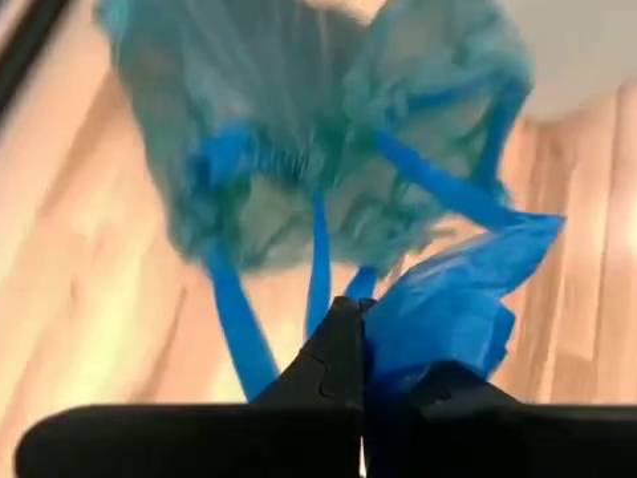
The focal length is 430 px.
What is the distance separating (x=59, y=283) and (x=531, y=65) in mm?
471

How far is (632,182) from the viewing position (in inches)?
19.83

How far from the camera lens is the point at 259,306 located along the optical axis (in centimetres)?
36.9

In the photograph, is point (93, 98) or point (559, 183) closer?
point (93, 98)

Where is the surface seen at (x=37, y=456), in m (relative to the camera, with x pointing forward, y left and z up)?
(0.036, 0.023, -0.018)

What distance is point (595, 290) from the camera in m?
0.454

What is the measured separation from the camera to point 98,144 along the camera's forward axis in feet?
1.214

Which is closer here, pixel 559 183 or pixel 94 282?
pixel 94 282

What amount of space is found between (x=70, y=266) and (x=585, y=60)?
48.6 cm

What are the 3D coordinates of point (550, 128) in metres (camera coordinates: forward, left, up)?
(0.496, -0.271, 0.130)

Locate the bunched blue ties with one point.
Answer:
(410, 331)

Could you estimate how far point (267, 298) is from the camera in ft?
1.221

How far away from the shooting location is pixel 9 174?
348mm

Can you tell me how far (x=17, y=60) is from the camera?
0.360 m

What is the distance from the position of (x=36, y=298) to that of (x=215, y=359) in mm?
144

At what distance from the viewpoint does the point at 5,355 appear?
31.8 cm

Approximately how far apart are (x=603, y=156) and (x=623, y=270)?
5.46 inches
